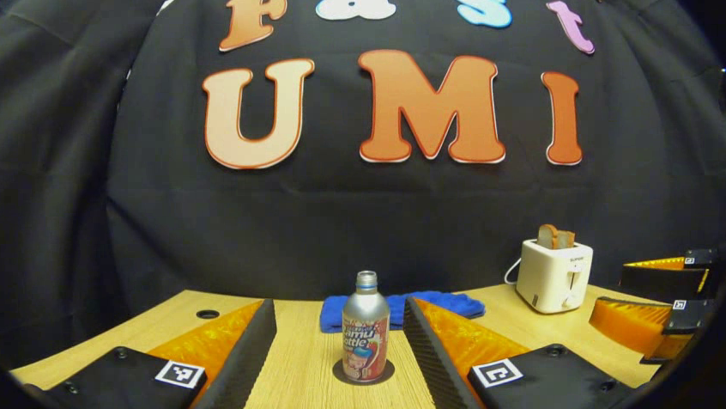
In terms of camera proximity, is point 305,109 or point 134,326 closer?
point 134,326

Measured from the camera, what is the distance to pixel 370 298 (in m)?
0.321

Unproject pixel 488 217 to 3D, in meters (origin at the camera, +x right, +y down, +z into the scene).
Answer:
(0.324, 0.043, 0.655)

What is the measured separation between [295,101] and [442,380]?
0.661 meters

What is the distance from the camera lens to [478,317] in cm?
51.9

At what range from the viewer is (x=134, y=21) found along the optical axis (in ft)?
1.695

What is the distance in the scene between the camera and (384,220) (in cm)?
63.1

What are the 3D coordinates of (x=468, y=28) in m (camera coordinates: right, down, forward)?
(0.331, -0.572, 0.608)

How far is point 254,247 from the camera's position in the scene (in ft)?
2.032

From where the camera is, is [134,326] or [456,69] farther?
[456,69]

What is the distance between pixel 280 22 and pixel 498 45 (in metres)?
0.659

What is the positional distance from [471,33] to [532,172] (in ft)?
1.585

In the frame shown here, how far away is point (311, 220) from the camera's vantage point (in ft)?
2.042

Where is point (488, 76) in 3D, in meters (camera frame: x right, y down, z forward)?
(0.351, -0.378, 0.611)

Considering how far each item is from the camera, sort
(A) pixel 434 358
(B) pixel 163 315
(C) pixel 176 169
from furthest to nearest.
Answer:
(C) pixel 176 169, (B) pixel 163 315, (A) pixel 434 358

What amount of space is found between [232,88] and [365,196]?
0.477 metres

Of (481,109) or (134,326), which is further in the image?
(481,109)

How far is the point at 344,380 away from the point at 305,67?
746 millimetres

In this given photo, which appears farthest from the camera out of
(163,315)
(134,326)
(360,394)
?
(163,315)

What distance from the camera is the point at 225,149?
605 mm

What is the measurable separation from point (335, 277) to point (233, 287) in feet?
0.883

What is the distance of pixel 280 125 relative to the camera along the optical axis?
606 mm

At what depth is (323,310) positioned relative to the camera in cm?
56.1
